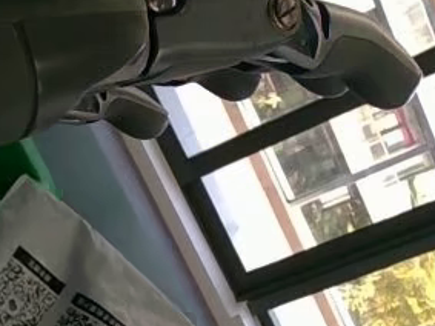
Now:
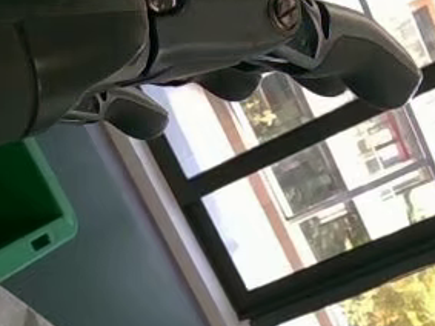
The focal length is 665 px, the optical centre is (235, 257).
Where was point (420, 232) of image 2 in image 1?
[421, 217]
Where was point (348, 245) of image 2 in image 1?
[350, 229]
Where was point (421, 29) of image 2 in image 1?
[430, 14]
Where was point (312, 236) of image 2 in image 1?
[315, 220]
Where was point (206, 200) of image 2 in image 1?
[206, 180]
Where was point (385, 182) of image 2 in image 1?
[388, 166]
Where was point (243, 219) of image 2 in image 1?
[244, 200]
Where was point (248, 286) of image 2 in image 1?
[247, 268]
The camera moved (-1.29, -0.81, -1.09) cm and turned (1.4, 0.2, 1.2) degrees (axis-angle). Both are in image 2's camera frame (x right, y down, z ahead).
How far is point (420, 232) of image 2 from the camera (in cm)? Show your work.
Match in image 1: (421, 217)
Lens distortion: small
Without the rotation = (421, 217) rotated by (-1.4, -0.2, -1.2) degrees = (418, 229)
Shift in y = 229 − 232 = -3 px, too small to triangulate
Depth by eye ≈ 301.5 cm
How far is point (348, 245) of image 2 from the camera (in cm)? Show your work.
Match in image 1: (350, 229)
Lens distortion: small
Without the rotation = (350, 229) rotated by (-1.4, -0.2, -1.2) degrees = (347, 243)
Shift in y = 243 − 245 = -2 px, too small to triangulate
Depth by eye ≈ 310.9 cm
